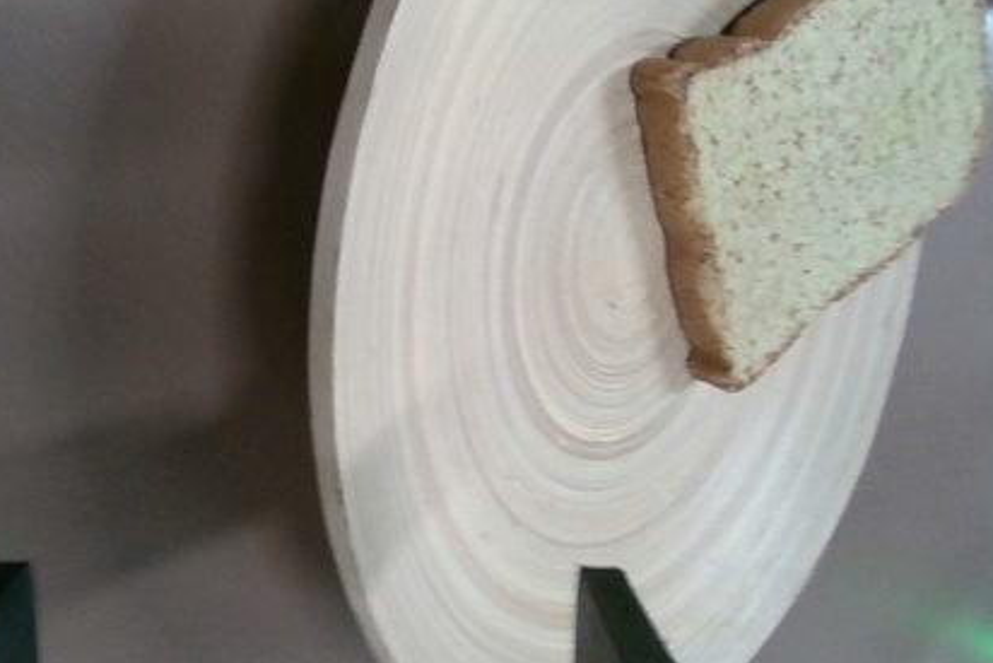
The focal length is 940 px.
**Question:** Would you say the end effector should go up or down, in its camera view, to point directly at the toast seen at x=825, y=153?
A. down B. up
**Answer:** B

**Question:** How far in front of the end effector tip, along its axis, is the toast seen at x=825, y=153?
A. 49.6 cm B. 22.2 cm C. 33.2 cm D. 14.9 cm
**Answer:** D

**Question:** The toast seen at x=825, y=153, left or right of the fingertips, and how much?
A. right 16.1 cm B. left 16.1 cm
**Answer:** A

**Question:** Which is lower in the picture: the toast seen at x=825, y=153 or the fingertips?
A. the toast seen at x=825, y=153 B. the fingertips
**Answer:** B

